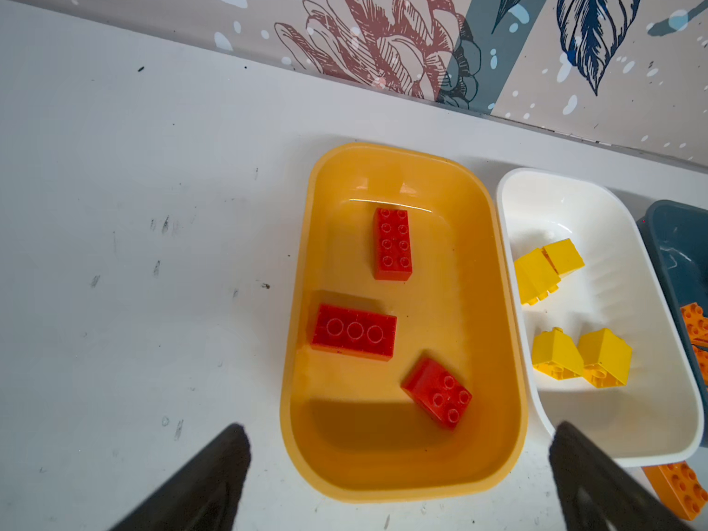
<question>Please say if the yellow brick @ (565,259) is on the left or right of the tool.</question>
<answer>Right for the yellow brick @ (565,259).</answer>
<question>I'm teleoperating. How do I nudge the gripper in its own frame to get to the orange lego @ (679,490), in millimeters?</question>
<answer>The TCP reaches the orange lego @ (679,490) after a tool-frame translation of 242 millimeters to the right, 199 millimeters down and 92 millimeters forward.</answer>
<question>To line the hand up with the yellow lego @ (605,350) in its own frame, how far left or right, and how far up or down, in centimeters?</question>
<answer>Shift 19.4 centimeters to the right and 11.5 centimeters down.</answer>
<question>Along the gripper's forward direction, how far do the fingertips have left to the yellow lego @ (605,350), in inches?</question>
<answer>6.3 inches or so.</answer>
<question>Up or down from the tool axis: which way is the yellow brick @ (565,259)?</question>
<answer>It's down in the gripper's frame.</answer>
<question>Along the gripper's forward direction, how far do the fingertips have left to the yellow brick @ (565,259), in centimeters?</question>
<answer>About 22.3 centimeters, forward only.</answer>
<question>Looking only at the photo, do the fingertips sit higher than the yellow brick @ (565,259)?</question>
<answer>No.</answer>
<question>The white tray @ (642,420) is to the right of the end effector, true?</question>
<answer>yes</answer>
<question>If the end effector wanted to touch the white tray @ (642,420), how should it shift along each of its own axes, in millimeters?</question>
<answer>In the end effector's own frame, reaching the white tray @ (642,420) takes a move of 226 millimeters to the right, 167 millimeters down and 131 millimeters forward.</answer>
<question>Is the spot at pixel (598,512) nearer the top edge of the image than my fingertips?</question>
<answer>No.</answer>
